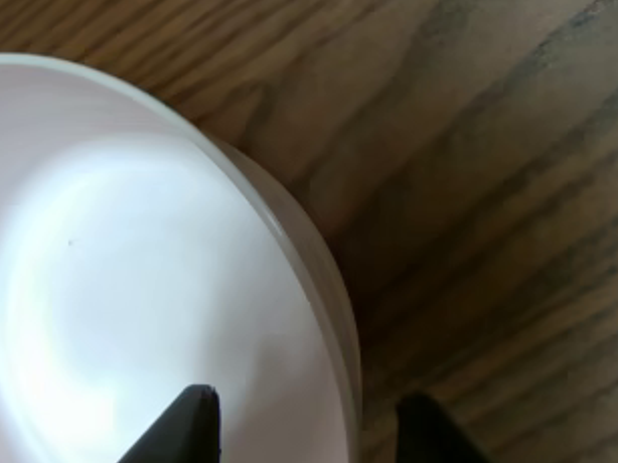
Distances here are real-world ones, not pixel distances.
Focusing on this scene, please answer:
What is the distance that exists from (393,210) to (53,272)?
0.257 ft

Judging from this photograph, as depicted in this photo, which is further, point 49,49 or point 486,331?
point 49,49

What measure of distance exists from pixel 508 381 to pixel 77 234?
0.314 feet

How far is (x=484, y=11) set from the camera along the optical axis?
0.121m

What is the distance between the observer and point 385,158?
131 mm

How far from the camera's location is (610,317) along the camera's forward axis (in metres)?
0.121

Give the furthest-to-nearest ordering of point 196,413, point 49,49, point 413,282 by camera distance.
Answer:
point 49,49 > point 413,282 > point 196,413

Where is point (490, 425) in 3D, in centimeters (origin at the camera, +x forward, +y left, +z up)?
(13.2, -3.6, -3.8)

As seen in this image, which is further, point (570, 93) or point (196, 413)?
point (570, 93)

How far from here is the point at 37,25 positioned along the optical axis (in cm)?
15.4

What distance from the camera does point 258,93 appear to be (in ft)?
0.453

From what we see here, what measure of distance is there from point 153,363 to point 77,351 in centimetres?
1.9

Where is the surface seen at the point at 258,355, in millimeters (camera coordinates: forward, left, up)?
(139, 11, -26)

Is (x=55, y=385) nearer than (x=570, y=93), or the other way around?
(x=570, y=93)

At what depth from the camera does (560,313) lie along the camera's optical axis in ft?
0.407

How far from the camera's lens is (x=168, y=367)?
0.147 metres

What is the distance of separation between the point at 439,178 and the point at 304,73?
3.5 cm

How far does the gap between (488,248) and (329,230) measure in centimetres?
3.2

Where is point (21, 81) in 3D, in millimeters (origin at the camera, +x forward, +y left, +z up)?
(115, 51, 27)

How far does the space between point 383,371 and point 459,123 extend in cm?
5.3

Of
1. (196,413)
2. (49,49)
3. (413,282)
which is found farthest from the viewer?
(49,49)

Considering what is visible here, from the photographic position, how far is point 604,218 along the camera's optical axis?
119 mm

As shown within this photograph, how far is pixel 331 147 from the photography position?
13.4cm
